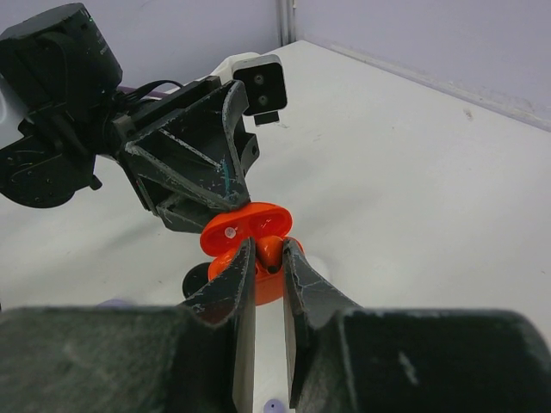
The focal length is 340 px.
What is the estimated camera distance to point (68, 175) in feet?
0.885

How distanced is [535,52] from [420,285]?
14.77 inches

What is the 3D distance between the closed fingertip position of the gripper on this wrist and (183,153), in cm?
9.0

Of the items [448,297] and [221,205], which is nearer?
[221,205]

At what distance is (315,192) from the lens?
17.11 inches

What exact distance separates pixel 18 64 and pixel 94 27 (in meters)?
0.055

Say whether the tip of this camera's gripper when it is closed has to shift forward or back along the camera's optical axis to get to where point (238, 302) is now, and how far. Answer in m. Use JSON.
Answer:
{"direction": "back", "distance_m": 0.070}

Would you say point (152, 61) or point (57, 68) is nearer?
point (57, 68)

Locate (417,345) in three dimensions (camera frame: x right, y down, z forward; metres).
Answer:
(0.014, 0.013, 0.032)

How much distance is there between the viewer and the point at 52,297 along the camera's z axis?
35.6 cm

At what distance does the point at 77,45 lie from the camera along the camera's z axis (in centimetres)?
22.5

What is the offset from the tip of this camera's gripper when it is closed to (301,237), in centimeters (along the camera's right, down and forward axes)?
(3.2, 1.8, 23.5)

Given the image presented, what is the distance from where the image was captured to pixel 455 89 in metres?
0.563

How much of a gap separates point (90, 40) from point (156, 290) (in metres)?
0.236

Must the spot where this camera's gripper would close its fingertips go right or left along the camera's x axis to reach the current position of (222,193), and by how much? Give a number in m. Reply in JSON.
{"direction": "left", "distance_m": 0.026}

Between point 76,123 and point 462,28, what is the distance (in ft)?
1.796

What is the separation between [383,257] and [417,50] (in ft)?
1.390

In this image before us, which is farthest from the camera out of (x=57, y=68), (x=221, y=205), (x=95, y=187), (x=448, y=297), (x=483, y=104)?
(x=483, y=104)

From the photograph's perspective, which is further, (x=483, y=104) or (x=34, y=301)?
(x=483, y=104)

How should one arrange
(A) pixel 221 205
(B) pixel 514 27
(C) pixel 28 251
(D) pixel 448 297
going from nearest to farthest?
(A) pixel 221 205 → (D) pixel 448 297 → (C) pixel 28 251 → (B) pixel 514 27

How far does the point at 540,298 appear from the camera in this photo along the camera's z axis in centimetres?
30.9

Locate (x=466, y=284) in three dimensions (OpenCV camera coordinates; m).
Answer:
(0.187, 0.075, 0.326)

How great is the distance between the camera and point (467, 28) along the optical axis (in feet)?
1.648

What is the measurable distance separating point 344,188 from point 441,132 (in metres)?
0.194

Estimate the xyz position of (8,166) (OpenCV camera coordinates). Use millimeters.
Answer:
(-201, -31, 250)

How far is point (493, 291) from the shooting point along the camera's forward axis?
318 millimetres

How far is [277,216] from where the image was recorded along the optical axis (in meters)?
0.170
